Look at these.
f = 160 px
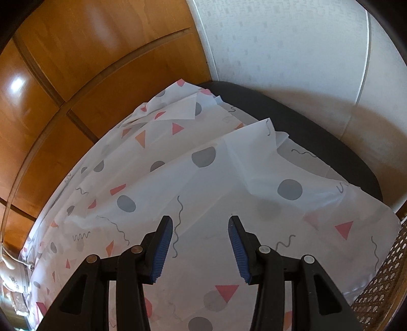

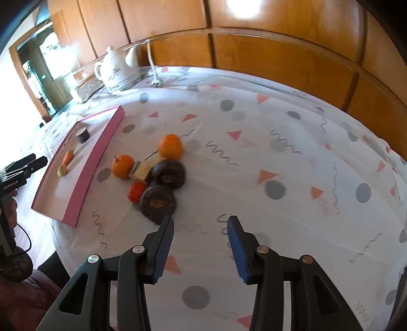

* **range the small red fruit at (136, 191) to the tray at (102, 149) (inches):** 6
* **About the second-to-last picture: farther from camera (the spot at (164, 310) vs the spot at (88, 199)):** spot at (88, 199)
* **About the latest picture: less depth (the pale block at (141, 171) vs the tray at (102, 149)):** pale block
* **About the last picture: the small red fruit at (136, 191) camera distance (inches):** 8
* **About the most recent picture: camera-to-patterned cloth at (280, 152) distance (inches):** 9
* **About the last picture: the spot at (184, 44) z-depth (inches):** 14
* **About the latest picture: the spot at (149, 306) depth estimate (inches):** 5
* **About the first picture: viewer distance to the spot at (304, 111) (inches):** 10
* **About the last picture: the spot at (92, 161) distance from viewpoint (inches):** 10
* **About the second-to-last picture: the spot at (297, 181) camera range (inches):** 6
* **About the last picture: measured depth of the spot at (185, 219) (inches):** 8
